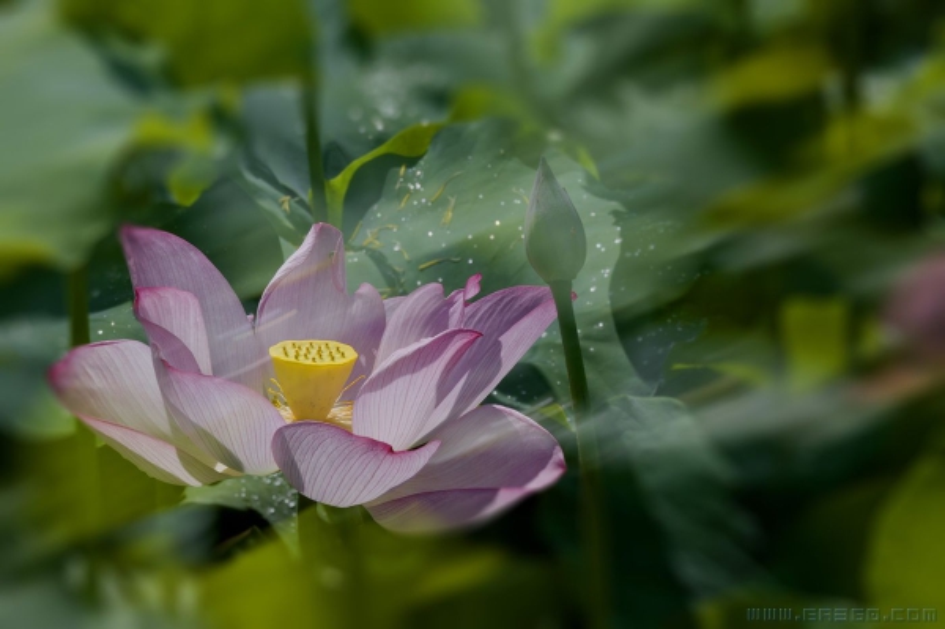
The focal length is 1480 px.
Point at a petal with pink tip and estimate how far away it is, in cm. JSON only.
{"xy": [473, 472], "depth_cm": 58.9}
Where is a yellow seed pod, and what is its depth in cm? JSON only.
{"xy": [312, 374], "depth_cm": 64.2}
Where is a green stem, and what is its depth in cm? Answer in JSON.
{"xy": [82, 429], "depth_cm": 60.7}
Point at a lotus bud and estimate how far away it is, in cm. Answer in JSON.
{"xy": [553, 230], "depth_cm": 60.1}
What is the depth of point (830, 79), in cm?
68.5
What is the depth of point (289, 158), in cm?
83.7
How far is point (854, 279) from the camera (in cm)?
60.5
